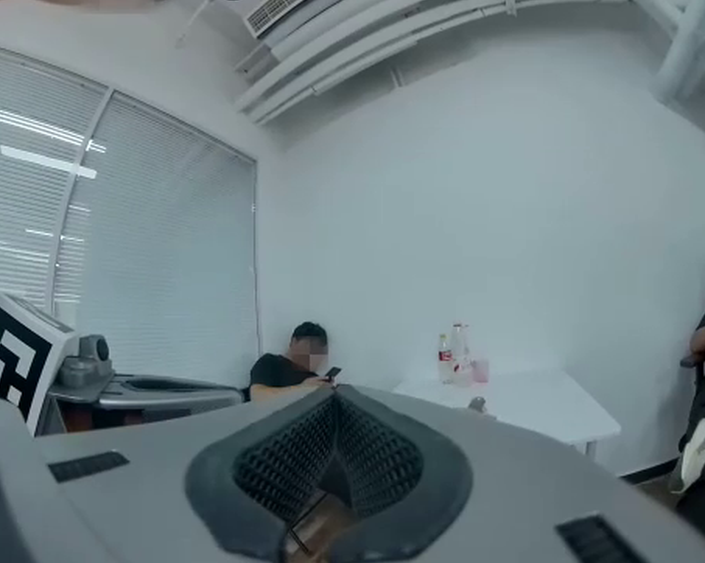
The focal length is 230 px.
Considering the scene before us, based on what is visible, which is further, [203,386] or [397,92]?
[397,92]

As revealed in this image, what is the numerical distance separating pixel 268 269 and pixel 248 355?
1.966 ft

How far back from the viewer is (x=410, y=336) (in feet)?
4.127

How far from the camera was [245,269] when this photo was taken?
143.7cm

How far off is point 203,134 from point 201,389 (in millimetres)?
1740

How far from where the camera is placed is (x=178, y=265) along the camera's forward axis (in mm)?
1075

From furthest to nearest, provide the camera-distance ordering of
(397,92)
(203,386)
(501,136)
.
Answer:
(397,92), (501,136), (203,386)

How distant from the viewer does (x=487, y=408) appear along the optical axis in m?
0.753

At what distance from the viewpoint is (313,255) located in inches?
63.87

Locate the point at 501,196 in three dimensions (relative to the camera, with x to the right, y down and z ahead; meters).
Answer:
(0.780, -0.431, 1.073)

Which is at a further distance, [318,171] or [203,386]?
[318,171]

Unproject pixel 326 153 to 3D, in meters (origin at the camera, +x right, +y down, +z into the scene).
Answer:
(-0.197, -0.988, 1.656)

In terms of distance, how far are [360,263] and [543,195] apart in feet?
3.553

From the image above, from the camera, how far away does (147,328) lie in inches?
35.44

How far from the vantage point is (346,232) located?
1.508 meters

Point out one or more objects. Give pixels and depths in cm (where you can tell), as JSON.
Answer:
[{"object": "tabletop", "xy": [545, 406]}, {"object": "metal clip", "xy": [475, 403], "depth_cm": 72.4}]

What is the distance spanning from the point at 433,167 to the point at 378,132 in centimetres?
49.5

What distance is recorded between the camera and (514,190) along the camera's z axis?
1.041 meters
